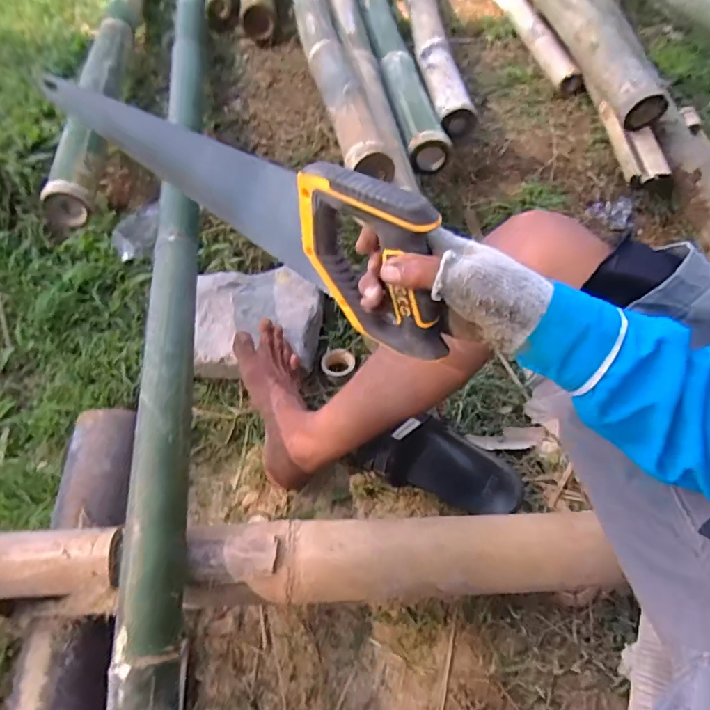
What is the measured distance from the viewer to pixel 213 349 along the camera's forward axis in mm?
824

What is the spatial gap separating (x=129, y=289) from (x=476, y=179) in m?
0.686

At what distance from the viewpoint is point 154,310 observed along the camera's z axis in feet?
2.270

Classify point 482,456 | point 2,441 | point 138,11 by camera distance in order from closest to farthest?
point 482,456 < point 2,441 < point 138,11

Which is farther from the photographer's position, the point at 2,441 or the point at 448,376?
the point at 2,441

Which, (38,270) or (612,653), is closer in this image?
(612,653)

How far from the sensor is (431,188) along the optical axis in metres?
0.945

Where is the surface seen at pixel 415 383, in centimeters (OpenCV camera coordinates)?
(6.9, 3.2, 58.1)

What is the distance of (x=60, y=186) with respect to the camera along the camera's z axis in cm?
83.4

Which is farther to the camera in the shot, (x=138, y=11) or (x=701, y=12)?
(x=138, y=11)

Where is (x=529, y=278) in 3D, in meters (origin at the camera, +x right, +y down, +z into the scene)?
(0.126, -0.055, 0.369)

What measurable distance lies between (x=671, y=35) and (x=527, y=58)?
12.85 inches

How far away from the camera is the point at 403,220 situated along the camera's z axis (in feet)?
1.156

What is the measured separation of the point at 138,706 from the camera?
434 mm

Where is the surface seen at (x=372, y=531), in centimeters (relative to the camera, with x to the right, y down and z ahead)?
(2.1, 20.4, 59.1)

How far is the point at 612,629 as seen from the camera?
0.619 meters

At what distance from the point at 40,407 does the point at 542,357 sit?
2.657ft

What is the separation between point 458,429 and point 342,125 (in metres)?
0.479

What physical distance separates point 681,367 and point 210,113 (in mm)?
1068

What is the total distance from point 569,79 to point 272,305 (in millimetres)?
783

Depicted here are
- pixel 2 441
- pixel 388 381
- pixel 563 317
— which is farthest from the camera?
pixel 2 441

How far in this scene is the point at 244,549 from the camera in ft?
1.820

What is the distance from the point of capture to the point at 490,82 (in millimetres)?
1101
